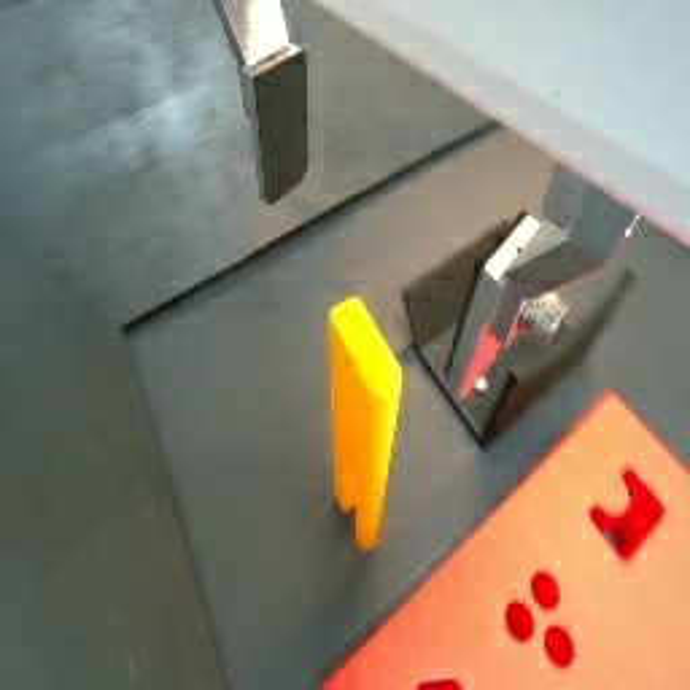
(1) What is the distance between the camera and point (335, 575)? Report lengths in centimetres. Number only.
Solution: 27.5
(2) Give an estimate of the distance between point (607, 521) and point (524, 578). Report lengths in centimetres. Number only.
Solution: 6.4
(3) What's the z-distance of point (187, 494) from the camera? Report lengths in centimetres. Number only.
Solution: 29.9
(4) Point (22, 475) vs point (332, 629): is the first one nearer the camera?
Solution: Yes.
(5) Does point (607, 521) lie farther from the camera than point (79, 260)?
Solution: No.
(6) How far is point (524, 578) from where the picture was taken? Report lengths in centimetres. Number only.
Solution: 22.6
